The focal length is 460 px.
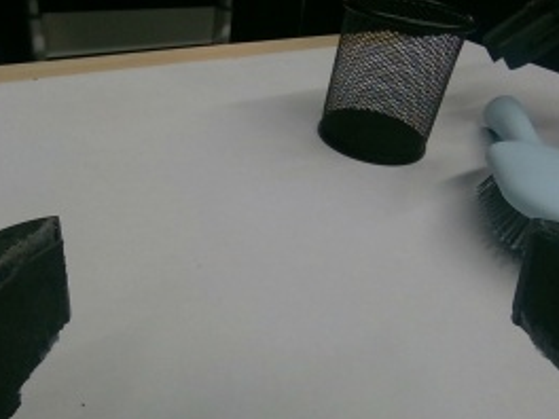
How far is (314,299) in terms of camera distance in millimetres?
213

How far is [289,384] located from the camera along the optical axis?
0.17 m

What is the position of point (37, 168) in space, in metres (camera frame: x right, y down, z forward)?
(-0.143, -0.024, 0.260)

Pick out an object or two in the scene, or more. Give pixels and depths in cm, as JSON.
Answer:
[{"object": "cup", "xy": [394, 77], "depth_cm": 29.9}]

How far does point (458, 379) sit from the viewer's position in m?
0.19

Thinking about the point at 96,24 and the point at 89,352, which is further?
the point at 96,24

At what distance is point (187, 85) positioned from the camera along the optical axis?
0.39 meters

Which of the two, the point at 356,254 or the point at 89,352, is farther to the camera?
the point at 356,254

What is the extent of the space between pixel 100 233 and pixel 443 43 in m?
0.23

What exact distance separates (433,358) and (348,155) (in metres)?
0.17

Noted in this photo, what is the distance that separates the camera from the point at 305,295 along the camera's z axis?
8.43 inches

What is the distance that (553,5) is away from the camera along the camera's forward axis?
1.201ft

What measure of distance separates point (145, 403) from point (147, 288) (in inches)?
2.16

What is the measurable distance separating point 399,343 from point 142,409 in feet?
0.35

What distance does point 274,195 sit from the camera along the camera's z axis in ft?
0.91

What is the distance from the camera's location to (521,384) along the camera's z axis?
0.637ft

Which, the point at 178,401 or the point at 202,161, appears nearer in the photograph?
the point at 178,401

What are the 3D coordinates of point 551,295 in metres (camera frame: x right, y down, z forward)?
(0.046, 0.015, 0.081)
